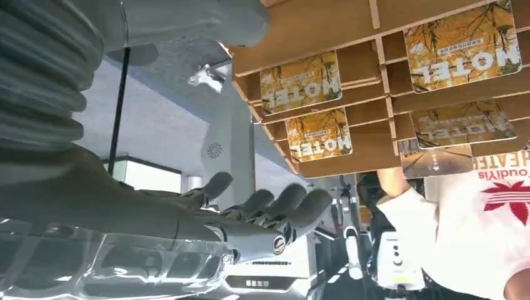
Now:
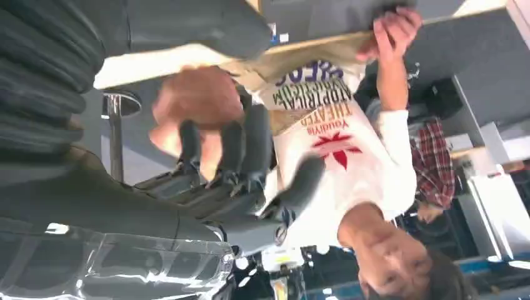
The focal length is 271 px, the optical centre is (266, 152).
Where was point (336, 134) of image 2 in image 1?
[518, 182]
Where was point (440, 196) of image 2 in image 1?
out of view
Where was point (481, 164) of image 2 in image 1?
out of view
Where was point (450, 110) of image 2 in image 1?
out of view
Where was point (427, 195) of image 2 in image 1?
out of view
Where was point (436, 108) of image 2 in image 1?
out of view
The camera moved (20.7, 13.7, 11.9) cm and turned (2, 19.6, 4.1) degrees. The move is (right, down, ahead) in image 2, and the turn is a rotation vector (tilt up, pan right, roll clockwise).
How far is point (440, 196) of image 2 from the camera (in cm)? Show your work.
Same point in image 1: out of view, so can't triangulate
Estimated depth ≈ 206.7 cm
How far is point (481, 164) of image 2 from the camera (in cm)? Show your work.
Same point in image 1: out of view, so can't triangulate
Estimated depth ≈ 261.5 cm
